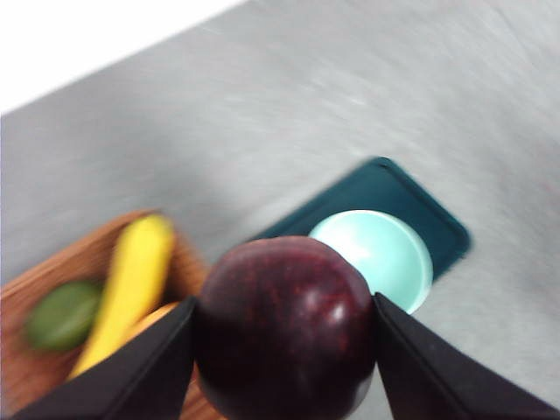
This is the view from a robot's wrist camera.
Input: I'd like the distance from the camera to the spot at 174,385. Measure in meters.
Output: 0.099 m
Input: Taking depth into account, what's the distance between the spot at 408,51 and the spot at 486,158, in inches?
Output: 8.3 in
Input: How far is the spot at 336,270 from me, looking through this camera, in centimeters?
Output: 11.3 cm
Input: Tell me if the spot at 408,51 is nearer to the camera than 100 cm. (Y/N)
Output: Y
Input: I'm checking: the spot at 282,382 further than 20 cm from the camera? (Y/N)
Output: N
